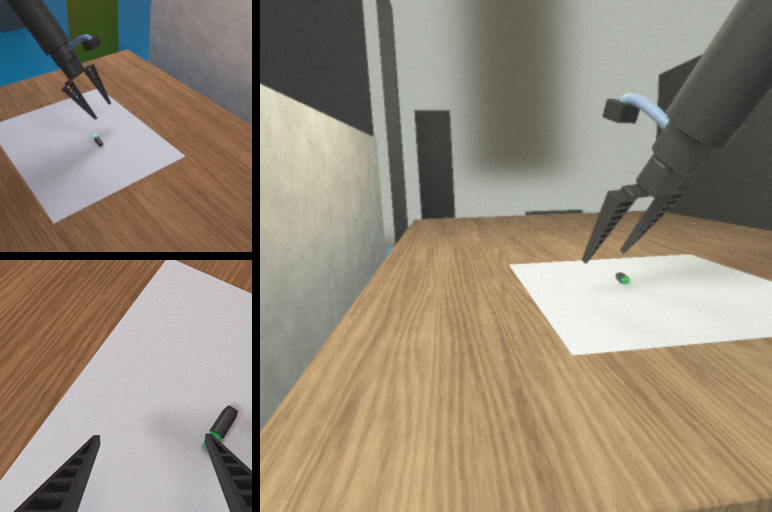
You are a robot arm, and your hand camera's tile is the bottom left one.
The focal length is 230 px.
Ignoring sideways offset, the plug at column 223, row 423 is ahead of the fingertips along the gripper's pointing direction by 4.5 cm.
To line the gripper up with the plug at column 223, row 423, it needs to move 6.7 cm to the right.
